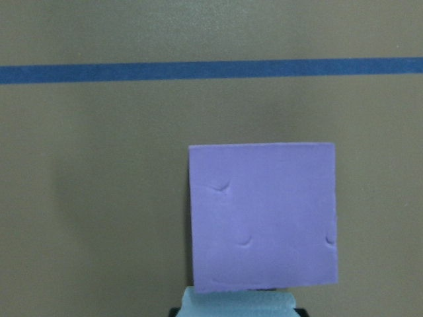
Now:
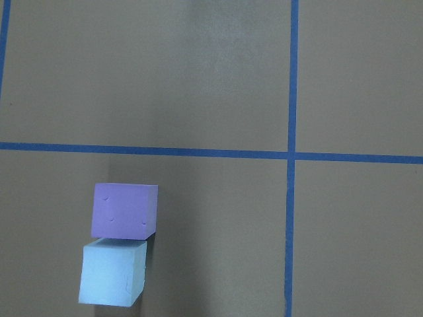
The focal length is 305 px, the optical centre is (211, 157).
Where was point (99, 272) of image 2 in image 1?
out of view
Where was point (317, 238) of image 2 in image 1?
out of view
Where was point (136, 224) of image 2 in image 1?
[313, 247]
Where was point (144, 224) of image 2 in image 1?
[332, 245]
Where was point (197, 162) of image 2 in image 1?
[368, 86]
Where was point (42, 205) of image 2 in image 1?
[31, 209]
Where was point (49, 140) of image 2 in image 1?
[26, 57]
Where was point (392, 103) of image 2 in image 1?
out of view
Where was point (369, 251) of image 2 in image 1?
out of view
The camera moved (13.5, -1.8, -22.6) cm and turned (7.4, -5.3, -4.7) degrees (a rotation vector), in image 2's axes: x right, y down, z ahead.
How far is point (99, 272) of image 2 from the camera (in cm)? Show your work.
Match in image 1: out of view, so can't triangulate
Estimated depth: about 33.6 cm
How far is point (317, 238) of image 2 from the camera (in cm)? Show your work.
Match in image 1: out of view, so can't triangulate
Estimated depth: about 39.7 cm
